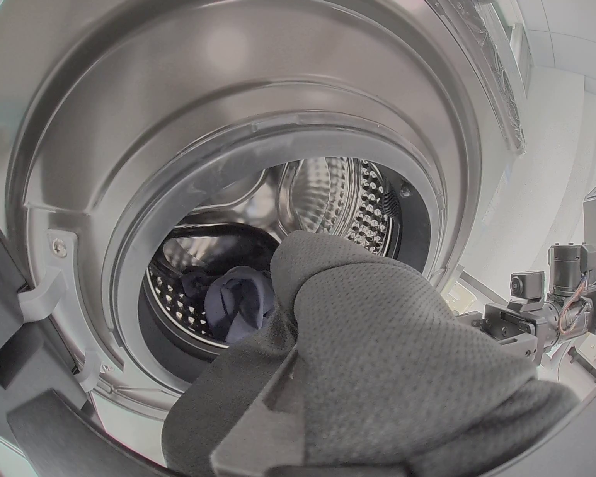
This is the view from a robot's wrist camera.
<question>Pixel (188, 347) is how far from the camera in inches? Digits only.</question>
<answer>8.1</answer>
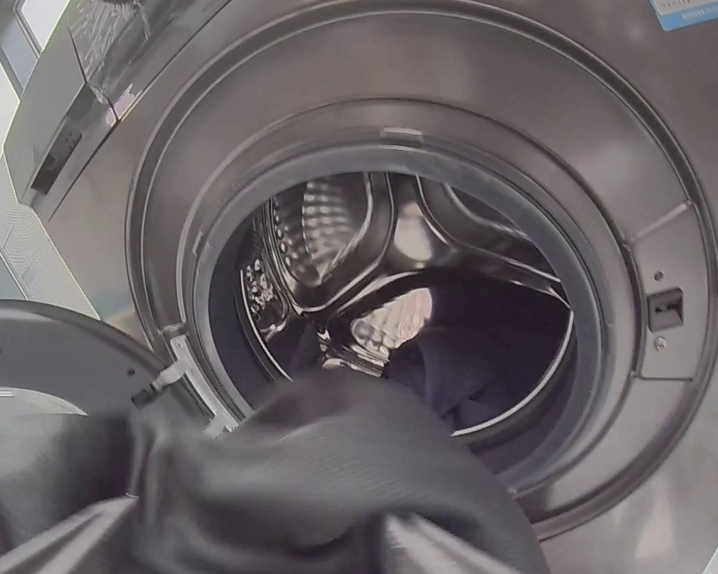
<question>Pixel (439, 199) is how far from the camera in inches? Digits only.</question>
<answer>18.5</answer>
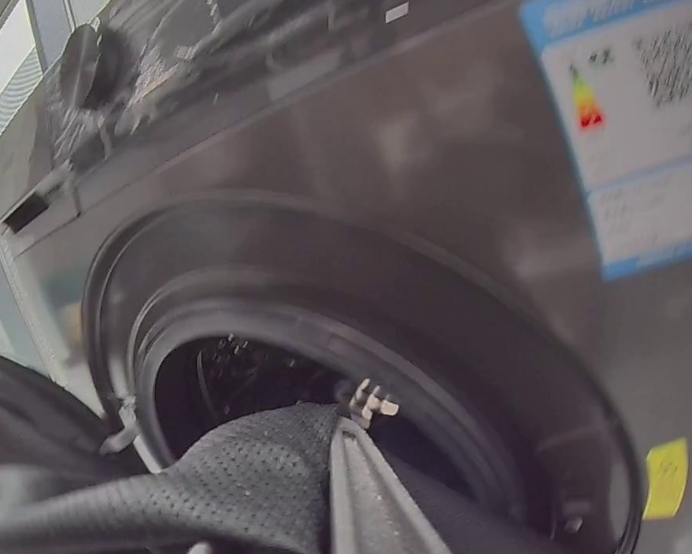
<question>Pixel (129, 386) is how far from the camera in inches? Digits only.</question>
<answer>13.9</answer>
